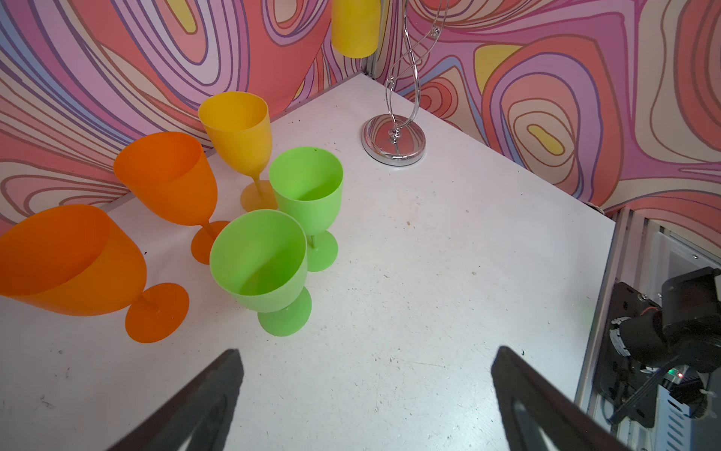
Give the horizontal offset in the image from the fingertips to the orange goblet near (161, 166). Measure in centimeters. 24.3 cm left
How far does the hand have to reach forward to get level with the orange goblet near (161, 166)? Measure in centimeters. 24.6 cm
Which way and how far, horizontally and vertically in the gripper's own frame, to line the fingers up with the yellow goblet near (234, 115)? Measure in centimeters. 17.9 cm left and 5.3 cm up
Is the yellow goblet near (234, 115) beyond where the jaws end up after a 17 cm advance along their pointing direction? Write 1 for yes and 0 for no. 1
